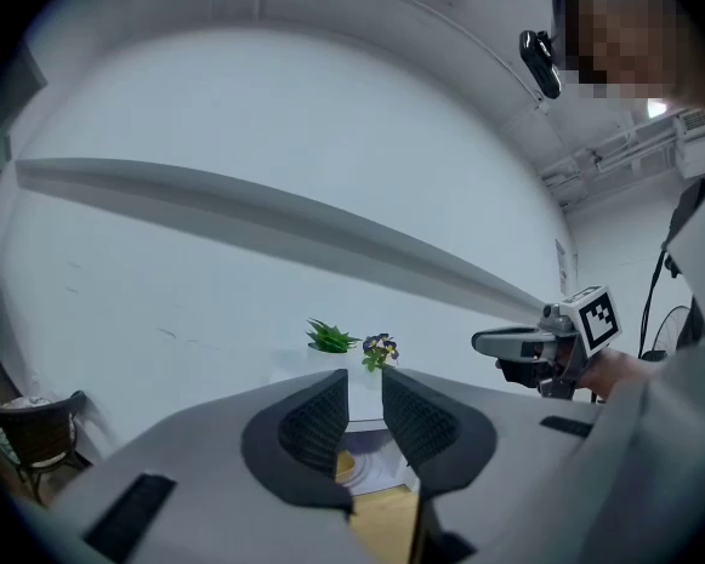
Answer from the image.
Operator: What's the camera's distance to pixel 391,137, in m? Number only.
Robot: 0.630
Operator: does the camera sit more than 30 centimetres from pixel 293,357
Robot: Yes
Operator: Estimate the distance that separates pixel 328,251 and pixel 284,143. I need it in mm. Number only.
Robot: 399
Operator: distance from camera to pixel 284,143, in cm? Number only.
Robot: 49.7
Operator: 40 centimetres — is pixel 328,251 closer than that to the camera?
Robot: No
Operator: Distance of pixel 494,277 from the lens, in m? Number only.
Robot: 0.736
